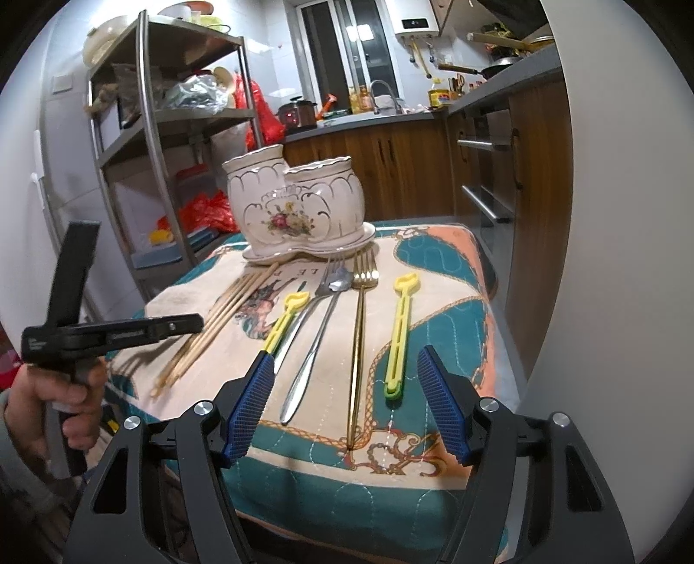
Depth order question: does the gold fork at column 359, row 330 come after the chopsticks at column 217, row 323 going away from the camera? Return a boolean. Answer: false
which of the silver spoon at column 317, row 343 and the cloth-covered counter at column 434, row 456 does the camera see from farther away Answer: the silver spoon
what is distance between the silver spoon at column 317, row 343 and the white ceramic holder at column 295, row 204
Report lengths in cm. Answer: 16 cm
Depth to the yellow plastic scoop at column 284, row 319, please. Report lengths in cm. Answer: 22 cm
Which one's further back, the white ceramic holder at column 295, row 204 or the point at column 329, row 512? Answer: the white ceramic holder at column 295, row 204
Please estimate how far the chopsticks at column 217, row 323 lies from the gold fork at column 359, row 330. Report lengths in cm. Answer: 15 cm
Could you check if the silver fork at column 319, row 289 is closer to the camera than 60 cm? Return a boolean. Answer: true
